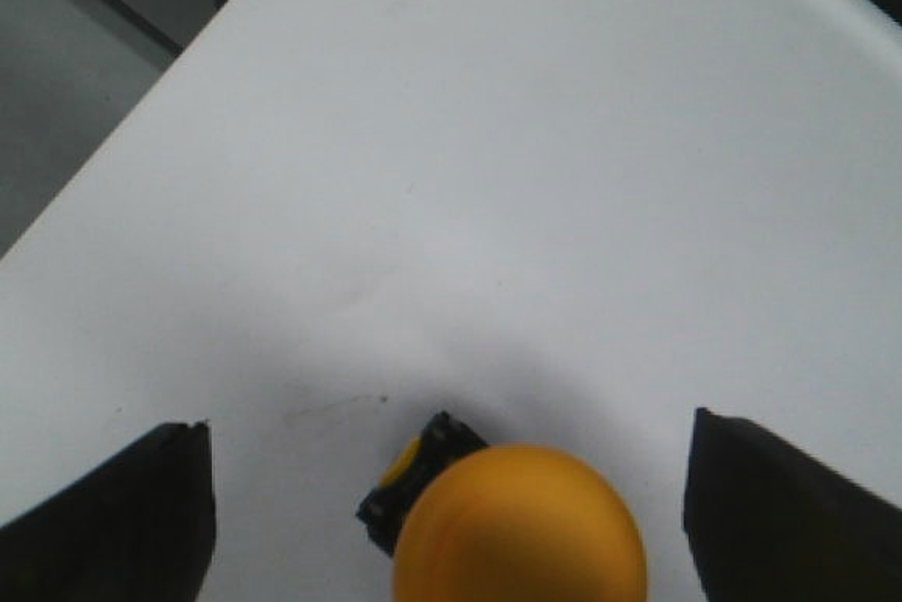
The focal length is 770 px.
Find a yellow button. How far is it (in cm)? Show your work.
Position in the image: (519, 562)
Edge pixels: (394, 573), (645, 573)
Span in pixels = 645 - 394 = 251 px
Physical span ~ 3.7 cm
Distance from the camera = focal length * physical span / span in pixels = 770 * 3.7 / 251 = 11.4 cm
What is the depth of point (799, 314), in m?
0.20
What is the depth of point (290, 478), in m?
0.18
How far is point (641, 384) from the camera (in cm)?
19.6
